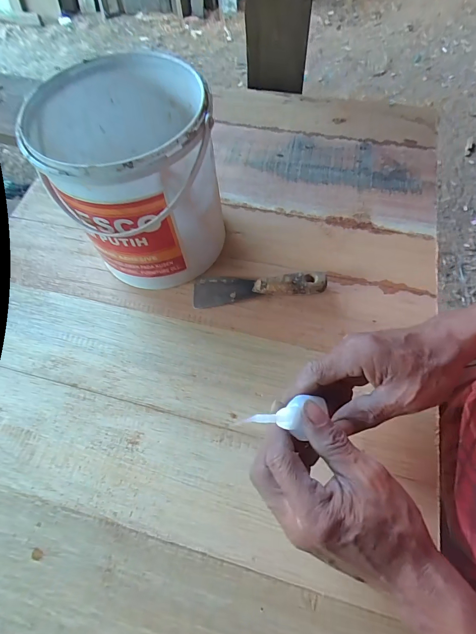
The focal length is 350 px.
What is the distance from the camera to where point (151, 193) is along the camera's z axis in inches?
12.66

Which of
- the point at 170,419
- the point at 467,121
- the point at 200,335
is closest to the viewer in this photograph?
the point at 170,419

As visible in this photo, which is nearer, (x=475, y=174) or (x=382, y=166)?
(x=382, y=166)

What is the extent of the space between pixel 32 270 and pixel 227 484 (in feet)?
1.267

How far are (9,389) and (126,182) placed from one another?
11.20 inches

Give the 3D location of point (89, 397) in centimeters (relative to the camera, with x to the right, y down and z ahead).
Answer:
(-16.9, 9.2, 39.6)

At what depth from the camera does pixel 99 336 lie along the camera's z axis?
0.431 metres

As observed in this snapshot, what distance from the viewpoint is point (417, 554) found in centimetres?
22.5

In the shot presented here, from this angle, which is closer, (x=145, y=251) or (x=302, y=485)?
(x=302, y=485)

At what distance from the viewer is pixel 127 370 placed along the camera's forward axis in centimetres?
40.7

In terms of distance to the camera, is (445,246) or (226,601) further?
(445,246)

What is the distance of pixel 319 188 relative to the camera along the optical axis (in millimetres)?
522

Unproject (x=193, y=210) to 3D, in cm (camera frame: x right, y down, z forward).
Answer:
(-4.8, -11.5, 37.4)

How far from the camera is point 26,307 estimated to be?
0.458m

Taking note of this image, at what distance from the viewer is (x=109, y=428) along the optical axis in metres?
0.379

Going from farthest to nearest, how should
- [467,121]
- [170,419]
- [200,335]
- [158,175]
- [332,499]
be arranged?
[467,121] → [200,335] → [170,419] → [158,175] → [332,499]

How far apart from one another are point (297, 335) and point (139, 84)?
0.340 metres

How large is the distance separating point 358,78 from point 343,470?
2632mm

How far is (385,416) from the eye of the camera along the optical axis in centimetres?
27.1

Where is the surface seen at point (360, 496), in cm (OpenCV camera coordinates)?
(8.2, 12.0, 23.4)

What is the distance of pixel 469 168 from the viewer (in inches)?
66.59

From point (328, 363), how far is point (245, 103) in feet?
1.786

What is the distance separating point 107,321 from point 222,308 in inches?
5.78
